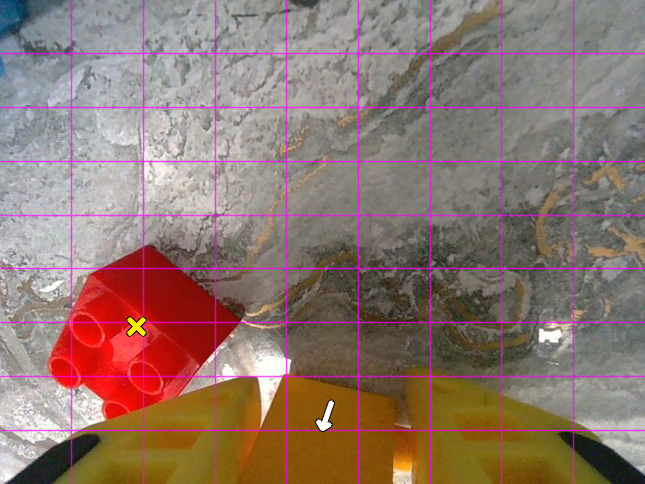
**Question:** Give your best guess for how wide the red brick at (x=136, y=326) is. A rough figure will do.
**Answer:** 32 millimetres

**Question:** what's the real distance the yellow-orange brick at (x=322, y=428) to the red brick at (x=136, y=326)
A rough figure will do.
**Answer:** 47 millimetres

